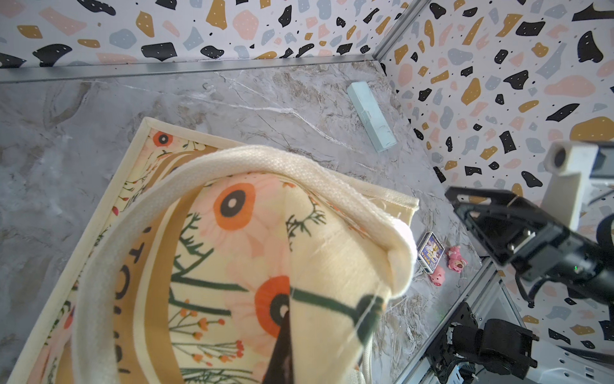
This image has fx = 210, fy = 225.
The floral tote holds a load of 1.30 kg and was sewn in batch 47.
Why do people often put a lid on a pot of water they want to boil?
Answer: A lid keeps the heat in, so the water boils sooner.
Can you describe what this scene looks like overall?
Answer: A cream floral tote bag with a thick, pale handle lies on a grey marble-patterned surface. A slim pale-blue box and a few small items, some of them pink, are also on the surface. The surrounding panels have a terrazzo pattern of coloured chips, and dark gripper parts show at the right.
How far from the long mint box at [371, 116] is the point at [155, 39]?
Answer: 49.9 cm
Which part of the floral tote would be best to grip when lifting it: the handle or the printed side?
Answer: Handle
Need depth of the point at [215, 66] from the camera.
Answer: 45.7 cm
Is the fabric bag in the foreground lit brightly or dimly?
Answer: Brightly
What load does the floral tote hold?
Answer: 1.30 kg
